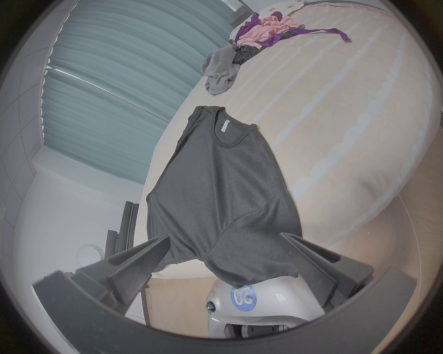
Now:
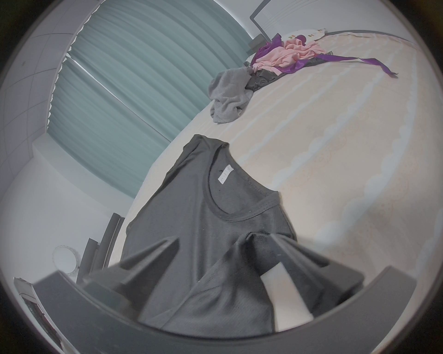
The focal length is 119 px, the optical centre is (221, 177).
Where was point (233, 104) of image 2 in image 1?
[224, 78]
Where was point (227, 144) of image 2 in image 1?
[223, 107]
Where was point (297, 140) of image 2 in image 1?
[267, 96]
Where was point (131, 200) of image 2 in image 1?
[141, 184]
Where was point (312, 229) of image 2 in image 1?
[274, 136]
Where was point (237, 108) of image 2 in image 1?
[228, 80]
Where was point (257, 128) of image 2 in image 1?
[244, 93]
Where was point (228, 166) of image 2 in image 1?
[226, 120]
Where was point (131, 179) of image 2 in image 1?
[136, 166]
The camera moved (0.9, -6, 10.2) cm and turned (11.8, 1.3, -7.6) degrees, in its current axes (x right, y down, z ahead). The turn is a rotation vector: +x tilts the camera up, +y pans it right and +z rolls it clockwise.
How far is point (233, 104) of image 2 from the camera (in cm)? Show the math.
Match in image 1: (224, 78)
Lens distortion: too large to triangulate
Estimated depth ≈ 29.0 cm
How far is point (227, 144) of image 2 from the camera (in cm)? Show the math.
Match in image 1: (223, 107)
Lens distortion: too large to triangulate
Estimated depth ≈ 24.9 cm
